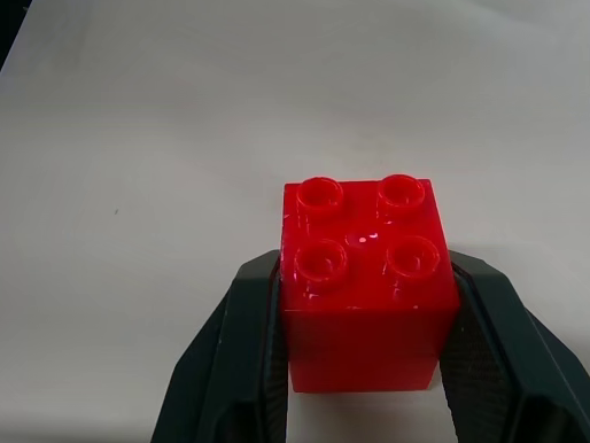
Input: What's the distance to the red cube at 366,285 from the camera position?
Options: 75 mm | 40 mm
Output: 75 mm
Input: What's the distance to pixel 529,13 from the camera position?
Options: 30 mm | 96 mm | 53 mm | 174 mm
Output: 174 mm
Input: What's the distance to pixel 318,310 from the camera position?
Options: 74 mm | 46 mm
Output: 74 mm
